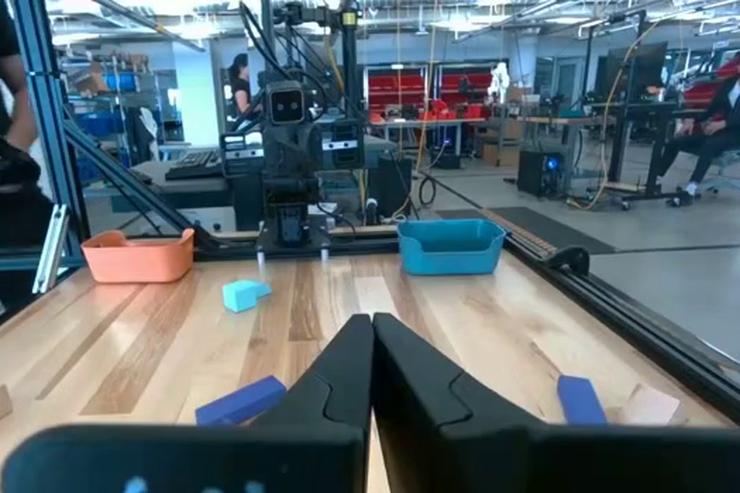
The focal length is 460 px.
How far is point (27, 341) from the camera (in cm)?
52.7
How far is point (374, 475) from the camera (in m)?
0.32
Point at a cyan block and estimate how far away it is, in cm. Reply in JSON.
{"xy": [243, 290], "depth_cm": 59.2}
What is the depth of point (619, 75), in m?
3.68
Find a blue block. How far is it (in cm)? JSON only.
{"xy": [581, 406], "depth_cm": 36.7}
